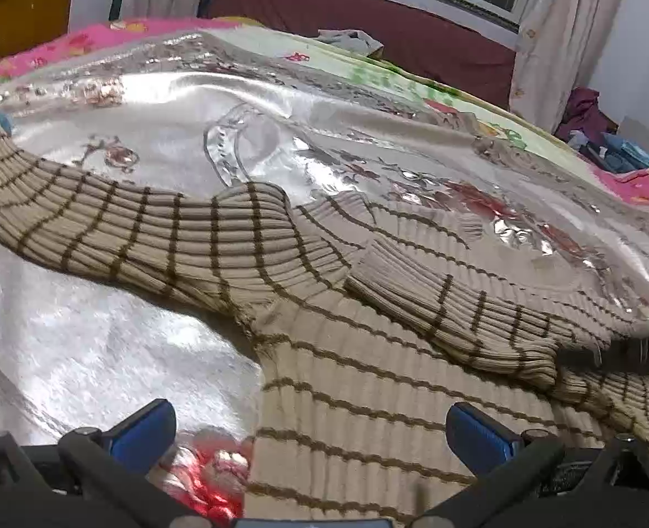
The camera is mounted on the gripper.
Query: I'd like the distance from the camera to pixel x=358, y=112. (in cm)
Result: 56.2 centimeters
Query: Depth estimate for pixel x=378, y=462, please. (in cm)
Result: 17.8 centimeters
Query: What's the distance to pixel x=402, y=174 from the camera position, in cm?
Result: 47.2 centimeters
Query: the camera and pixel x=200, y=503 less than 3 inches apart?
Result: nope
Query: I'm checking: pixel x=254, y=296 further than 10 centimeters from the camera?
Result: yep
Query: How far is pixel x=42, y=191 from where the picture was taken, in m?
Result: 0.234 meters
